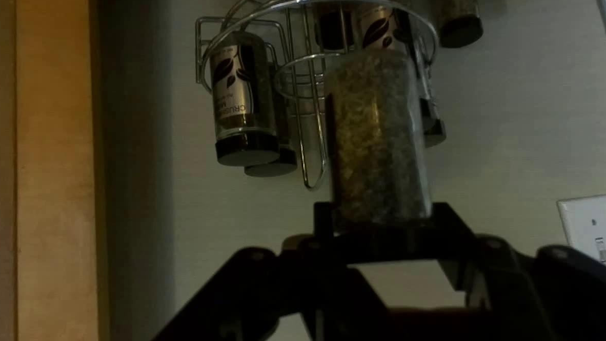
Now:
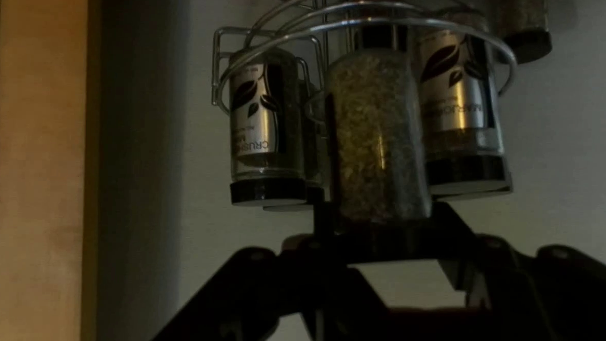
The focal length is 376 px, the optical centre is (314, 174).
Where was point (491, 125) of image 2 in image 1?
[417, 77]
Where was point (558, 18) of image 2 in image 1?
[489, 8]
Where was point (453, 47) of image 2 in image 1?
[384, 20]
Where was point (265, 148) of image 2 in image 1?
[243, 110]
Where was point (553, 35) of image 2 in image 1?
[483, 20]
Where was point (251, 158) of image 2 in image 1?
[232, 120]
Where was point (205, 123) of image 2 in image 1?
[190, 109]
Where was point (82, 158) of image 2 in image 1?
[91, 128]
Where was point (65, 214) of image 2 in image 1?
[79, 174]
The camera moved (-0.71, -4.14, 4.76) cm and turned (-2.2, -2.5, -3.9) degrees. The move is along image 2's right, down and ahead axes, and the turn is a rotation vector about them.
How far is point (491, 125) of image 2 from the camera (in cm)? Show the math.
Match in image 1: (417, 77)
Lens distortion: small
With the camera's turn undone = (417, 77) rotated by (2.2, 2.5, 3.9) degrees = (443, 68)
Disparity in y = 68 - 125 = -57 px
Pixels from centre = 68 - 174 = -106 px
Depth = (focal length × move down - pixels from centre × move ahead) / disparity = (376 × (-4.14) - (-106) × 4.76) / (-57) = (-1556.64 - (-504.56)) / (-57) = -1052.08 / (-57) = 18.5 cm
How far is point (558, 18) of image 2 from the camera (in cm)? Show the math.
Match in image 1: (489, 8)
Lens distortion: small
With the camera's turn undone = (489, 8) rotated by (2.2, 2.5, 3.9) degrees = (525, 0)
Disparity in x = 525 - 558 = -33 px
Pixels from centre = 525 - 314 = 211 px
Depth = (focal length × move right - pixels from centre × move ahead) / disparity = (376 × (-0.71) - 211 × 4.76) / (-33) = (-266.96 - 1004.36) / (-33) = -1271.32 / (-33) = 38.5 cm
